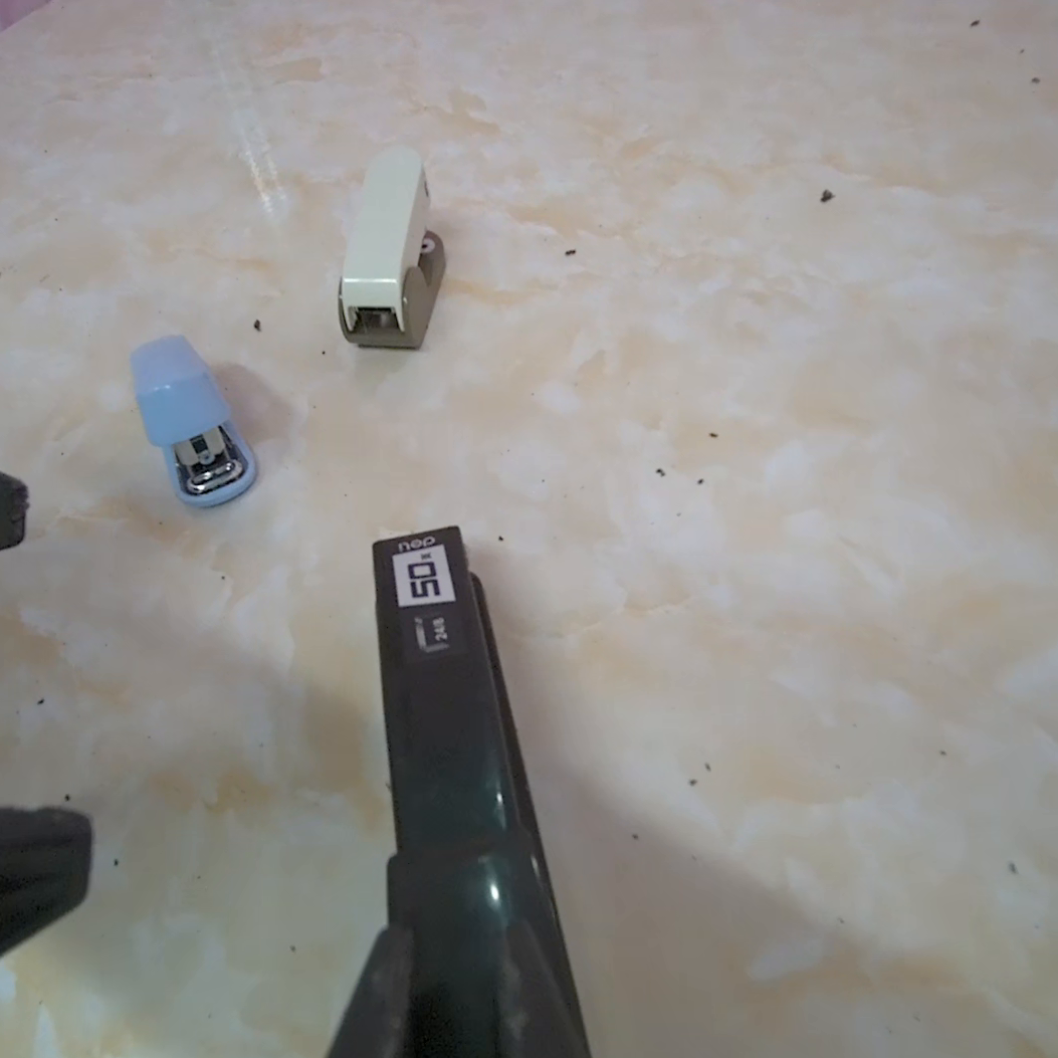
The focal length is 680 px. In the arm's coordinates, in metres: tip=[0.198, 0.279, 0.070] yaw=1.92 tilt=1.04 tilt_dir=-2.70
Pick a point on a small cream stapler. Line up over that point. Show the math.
Small cream stapler: at (397, 260)
Spot straight below the gripper: (440, 963)
Offset right in the image ~ -0.022 m
Offset up in the image ~ 0.207 m
Image right, in the arm's axes = (cos(yaw), sin(yaw)) = (cos(1.92), sin(1.92)) = (-0.342, 0.940)
Image up, in the arm's axes = (-sin(yaw), cos(yaw)) = (-0.940, -0.342)
Move = offset right * image right + offset up * image up = -0.022 * (-0.342, 0.940) + 0.207 * (-0.940, -0.342) = (-0.187, -0.091) m
New position = tip + move = (0.198, 0.279) + (-0.187, -0.091) = (0.011, 0.188) m
Distance to move = sqrt((-0.187)**2 + (-0.091)**2) = 0.208 m
Lined up before moving (within 0.02 m)? 0.208 >= 0.02, so no
